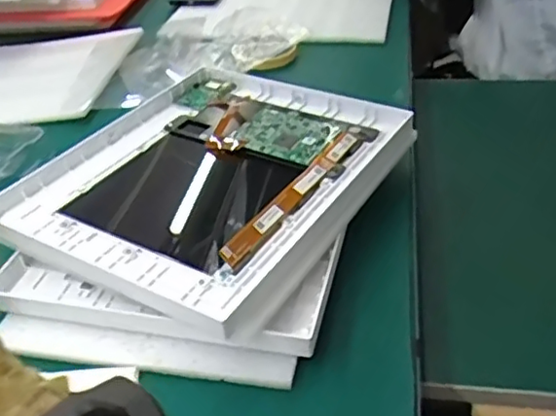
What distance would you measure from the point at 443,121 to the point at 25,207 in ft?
1.736

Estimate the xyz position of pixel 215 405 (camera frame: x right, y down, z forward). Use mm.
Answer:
(-42, 132, 420)

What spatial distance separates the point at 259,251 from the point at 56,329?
16.2cm

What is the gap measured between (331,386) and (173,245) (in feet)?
3.281

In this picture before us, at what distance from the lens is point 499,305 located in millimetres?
924

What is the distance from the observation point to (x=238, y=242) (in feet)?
1.528

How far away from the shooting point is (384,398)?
0.409m

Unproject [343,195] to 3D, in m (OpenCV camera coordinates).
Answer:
(0.056, -0.011, 0.541)

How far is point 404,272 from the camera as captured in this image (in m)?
0.509

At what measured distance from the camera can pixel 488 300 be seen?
93.2cm

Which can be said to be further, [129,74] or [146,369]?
[129,74]

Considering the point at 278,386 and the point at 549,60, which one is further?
the point at 549,60

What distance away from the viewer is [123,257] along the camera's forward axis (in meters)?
0.476

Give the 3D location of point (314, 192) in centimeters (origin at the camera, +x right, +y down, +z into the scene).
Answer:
(3.0, -1.3, 52.8)

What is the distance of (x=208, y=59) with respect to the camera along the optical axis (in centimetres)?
84.6

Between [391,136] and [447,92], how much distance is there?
0.813 ft

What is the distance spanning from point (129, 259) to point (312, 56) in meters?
0.468

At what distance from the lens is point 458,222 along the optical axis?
888 millimetres

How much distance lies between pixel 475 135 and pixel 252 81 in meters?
0.313

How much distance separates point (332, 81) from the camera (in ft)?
2.701

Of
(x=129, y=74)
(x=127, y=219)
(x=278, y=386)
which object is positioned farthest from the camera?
(x=127, y=219)

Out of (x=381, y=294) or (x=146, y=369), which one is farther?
(x=381, y=294)

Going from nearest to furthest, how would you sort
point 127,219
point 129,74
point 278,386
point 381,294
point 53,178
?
1. point 278,386
2. point 381,294
3. point 53,178
4. point 129,74
5. point 127,219
